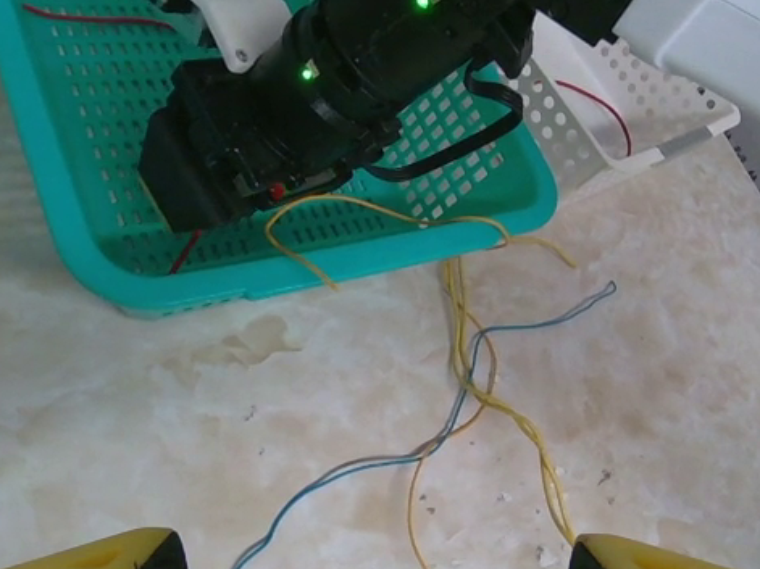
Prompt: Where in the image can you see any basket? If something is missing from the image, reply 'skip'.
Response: [60, 181]

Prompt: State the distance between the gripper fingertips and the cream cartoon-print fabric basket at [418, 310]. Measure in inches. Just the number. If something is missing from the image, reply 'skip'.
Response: skip

